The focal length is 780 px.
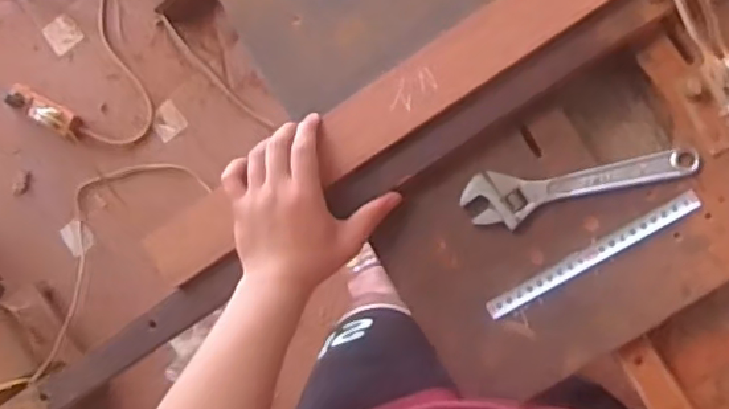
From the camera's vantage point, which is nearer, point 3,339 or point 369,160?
point 369,160

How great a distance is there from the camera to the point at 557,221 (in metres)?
0.668

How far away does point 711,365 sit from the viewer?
0.690 meters

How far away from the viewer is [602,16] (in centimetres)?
63.8

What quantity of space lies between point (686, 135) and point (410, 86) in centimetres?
23.8

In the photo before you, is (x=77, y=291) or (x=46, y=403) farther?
(x=77, y=291)

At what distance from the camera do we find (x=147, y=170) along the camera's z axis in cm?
167.6

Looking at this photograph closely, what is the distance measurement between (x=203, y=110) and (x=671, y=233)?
120.0cm

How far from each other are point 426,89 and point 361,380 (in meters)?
0.318

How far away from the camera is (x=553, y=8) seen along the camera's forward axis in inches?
25.19

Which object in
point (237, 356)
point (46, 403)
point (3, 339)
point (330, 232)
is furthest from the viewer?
point (3, 339)

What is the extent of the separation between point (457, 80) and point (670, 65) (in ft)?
0.593

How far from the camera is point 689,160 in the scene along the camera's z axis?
25.52 inches

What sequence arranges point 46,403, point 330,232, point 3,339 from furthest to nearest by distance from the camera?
point 3,339
point 46,403
point 330,232

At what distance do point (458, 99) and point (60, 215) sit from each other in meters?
1.331

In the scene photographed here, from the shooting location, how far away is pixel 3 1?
175.9 centimetres

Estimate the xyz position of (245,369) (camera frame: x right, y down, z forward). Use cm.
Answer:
(-8.5, 11.8, 56.0)

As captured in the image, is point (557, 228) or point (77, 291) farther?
point (77, 291)

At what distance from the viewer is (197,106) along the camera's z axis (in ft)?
5.464

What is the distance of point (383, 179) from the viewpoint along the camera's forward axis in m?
0.671

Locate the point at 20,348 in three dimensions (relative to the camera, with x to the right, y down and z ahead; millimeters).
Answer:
(-698, 293, 1618)

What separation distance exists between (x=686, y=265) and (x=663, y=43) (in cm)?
18.8

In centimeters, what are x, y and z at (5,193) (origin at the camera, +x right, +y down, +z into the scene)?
(-78.5, -2.3, 174.4)
